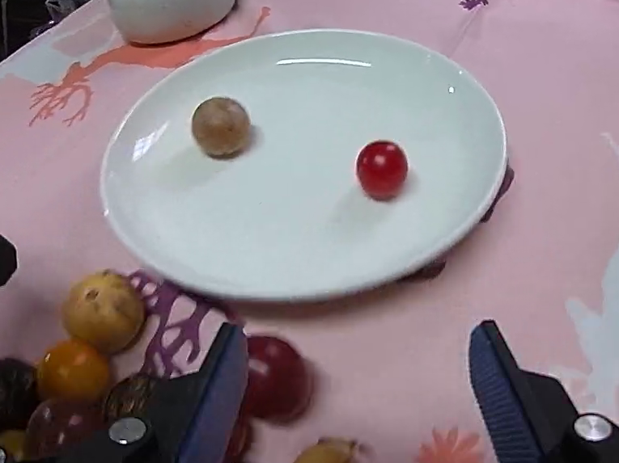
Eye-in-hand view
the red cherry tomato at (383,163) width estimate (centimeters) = 3.0
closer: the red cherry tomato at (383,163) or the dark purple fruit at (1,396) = dark purple fruit
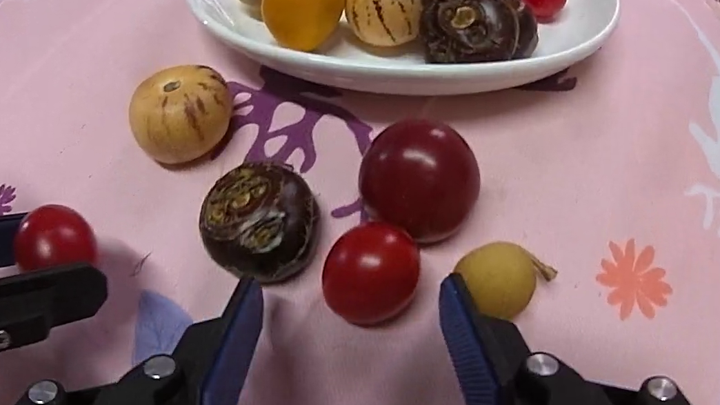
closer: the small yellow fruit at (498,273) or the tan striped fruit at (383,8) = small yellow fruit
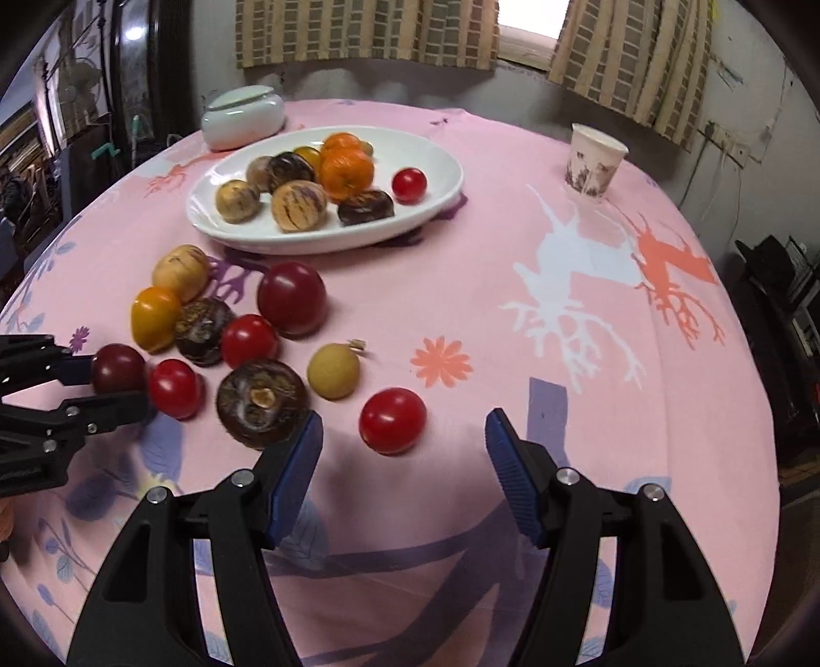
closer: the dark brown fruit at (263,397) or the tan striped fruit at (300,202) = dark brown fruit
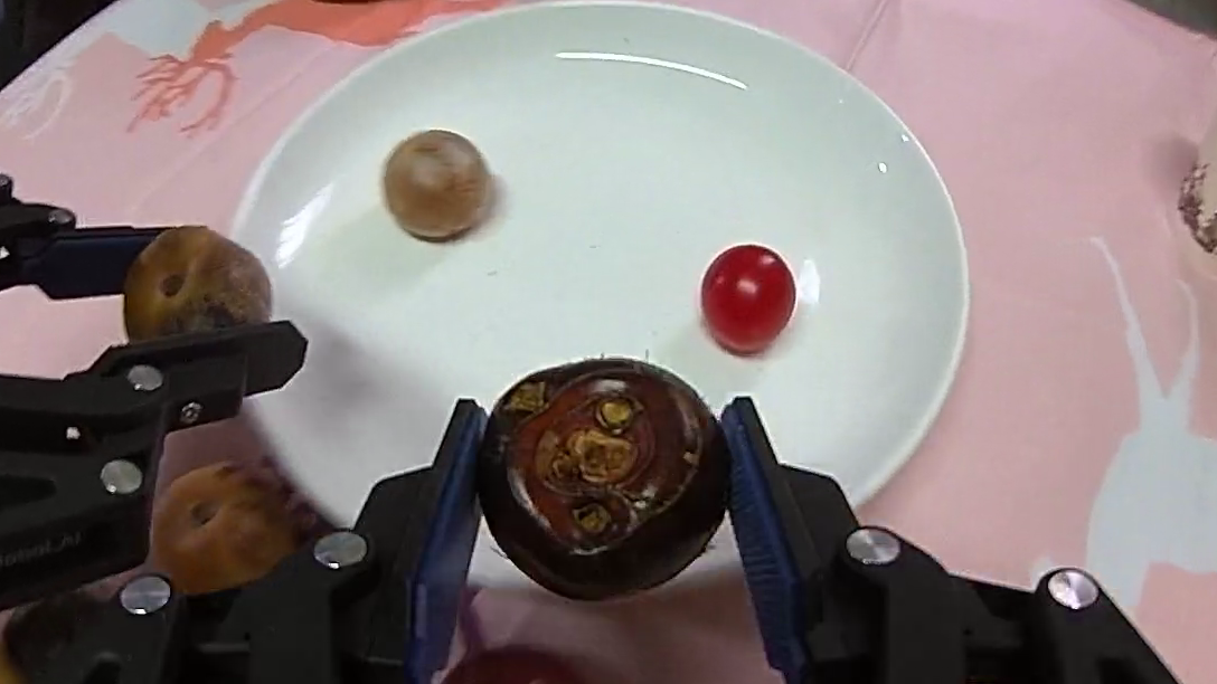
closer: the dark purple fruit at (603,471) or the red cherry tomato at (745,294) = dark purple fruit
